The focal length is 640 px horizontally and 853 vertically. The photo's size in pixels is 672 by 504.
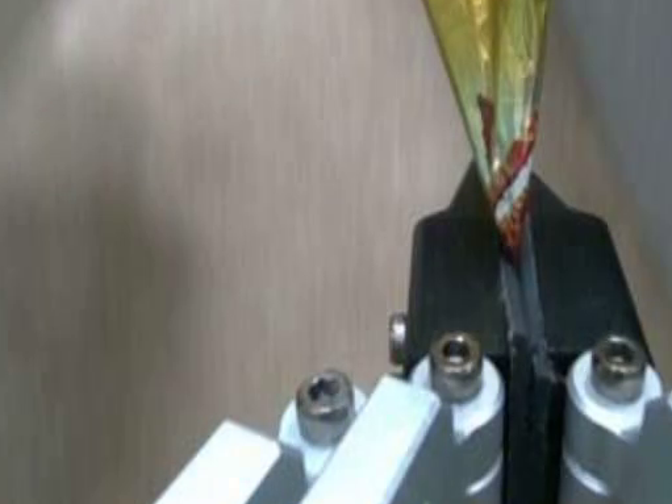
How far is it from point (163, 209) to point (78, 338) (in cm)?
7.2

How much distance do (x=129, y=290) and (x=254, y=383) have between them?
0.086 m

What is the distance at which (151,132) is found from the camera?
0.429 meters

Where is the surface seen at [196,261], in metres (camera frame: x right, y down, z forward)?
(-0.080, 0.003, 0.401)

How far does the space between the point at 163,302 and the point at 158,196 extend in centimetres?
5.3

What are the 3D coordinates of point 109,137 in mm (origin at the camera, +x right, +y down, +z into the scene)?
(-138, -54, 426)

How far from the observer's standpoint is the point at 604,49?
403 millimetres

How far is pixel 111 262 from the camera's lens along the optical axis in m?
0.402

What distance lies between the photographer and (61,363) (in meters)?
0.384

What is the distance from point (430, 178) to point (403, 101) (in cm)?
4.7

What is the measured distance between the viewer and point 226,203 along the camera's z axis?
413 millimetres

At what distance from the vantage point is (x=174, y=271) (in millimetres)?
399

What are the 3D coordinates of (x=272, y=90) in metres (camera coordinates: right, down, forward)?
(-0.041, -0.083, 0.443)

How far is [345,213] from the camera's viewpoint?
0.407 m

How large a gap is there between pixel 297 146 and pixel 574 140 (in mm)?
193

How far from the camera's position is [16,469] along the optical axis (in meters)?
0.370

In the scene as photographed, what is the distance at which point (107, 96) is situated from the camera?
0.434 m

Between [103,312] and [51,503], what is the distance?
79mm
